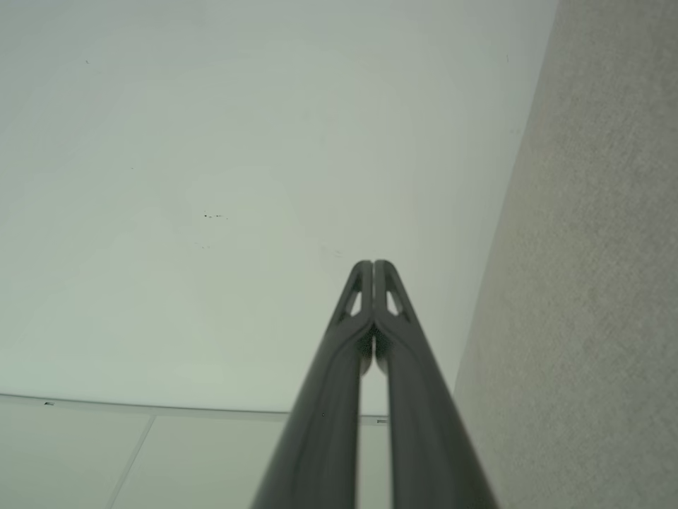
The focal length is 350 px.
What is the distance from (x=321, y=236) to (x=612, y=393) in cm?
58.3

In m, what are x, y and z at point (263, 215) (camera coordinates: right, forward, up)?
(-0.150, 0.701, 0.077)

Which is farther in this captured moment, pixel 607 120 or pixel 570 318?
pixel 570 318

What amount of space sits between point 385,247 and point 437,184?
0.172 metres

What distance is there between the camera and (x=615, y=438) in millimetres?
176

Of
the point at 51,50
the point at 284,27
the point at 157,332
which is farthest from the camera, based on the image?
the point at 157,332

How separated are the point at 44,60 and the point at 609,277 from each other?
2.635 ft

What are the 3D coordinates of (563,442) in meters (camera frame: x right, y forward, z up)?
(0.158, 0.227, -0.133)

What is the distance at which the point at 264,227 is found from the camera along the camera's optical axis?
71.9 cm

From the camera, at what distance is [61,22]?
0.528 meters

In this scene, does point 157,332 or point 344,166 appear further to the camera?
point 157,332

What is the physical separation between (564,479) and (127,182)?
0.788 m

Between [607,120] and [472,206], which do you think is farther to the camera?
[472,206]

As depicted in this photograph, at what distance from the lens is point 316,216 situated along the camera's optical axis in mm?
688

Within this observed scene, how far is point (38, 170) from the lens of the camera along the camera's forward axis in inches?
25.93

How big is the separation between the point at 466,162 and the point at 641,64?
44.7 centimetres

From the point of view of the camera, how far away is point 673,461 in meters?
0.140

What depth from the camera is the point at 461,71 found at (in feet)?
1.651

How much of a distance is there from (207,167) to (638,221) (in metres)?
0.644

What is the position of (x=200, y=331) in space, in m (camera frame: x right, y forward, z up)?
(-0.319, 0.831, -0.179)

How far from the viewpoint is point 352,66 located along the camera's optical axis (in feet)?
1.699

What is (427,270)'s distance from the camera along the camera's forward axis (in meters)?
0.749

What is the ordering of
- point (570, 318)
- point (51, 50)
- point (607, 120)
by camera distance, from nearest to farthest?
point (607, 120), point (570, 318), point (51, 50)
